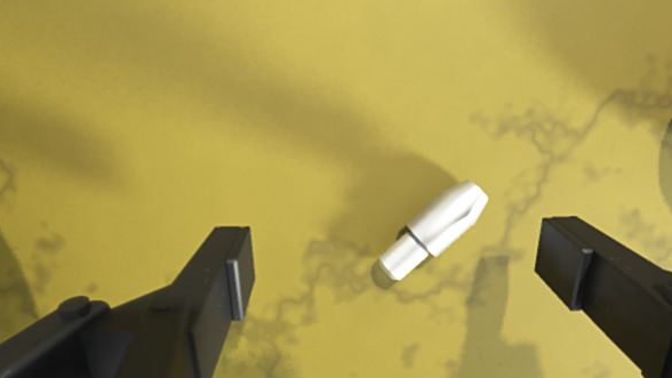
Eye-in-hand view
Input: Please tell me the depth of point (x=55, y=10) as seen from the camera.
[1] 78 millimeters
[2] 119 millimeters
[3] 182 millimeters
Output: 2
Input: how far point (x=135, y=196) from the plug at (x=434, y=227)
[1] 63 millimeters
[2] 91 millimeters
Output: 2
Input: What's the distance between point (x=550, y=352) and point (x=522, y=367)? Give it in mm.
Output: 10 millimeters
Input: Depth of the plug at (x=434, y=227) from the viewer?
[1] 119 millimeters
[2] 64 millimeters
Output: 1
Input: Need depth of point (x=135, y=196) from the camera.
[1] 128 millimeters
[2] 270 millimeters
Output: 1
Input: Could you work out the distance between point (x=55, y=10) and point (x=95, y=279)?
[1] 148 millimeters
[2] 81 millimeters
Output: 2
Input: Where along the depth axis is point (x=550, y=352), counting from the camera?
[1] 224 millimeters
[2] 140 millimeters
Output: 2
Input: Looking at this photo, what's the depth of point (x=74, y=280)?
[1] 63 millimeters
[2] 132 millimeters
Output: 2
